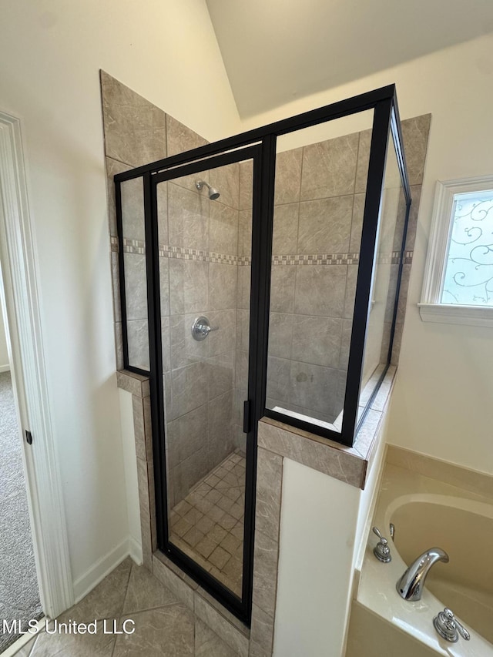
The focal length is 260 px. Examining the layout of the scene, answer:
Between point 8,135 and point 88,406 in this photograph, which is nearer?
point 8,135

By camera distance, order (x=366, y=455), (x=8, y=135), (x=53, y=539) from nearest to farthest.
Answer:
(x=366, y=455), (x=8, y=135), (x=53, y=539)

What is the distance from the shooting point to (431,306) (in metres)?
1.43

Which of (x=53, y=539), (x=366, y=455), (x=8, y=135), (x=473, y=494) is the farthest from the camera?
(x=473, y=494)

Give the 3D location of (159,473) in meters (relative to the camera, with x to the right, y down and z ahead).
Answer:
(-0.43, 0.72, 1.31)

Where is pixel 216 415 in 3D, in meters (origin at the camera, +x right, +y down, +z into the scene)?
(-0.19, 0.57, 1.73)

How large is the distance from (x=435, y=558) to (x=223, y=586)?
2.91 ft

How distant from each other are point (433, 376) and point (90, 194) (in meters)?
1.95

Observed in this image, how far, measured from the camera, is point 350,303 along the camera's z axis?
4.15 feet

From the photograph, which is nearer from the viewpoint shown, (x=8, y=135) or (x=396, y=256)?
(x=8, y=135)

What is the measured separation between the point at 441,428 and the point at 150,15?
8.44 ft

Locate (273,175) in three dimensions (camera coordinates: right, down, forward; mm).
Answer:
(84, -466, 808)

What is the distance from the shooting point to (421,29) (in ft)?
4.08

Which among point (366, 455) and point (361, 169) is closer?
point (366, 455)

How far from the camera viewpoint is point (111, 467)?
1.32 meters

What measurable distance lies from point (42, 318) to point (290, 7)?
186cm

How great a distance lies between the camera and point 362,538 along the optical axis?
1.01m

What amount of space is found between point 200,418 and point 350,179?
63.8 inches

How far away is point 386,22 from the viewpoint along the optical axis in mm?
1248

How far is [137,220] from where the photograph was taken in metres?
1.18

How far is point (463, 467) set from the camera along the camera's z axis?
149 centimetres

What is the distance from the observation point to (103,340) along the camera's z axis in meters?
1.22

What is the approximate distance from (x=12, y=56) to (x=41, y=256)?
62cm
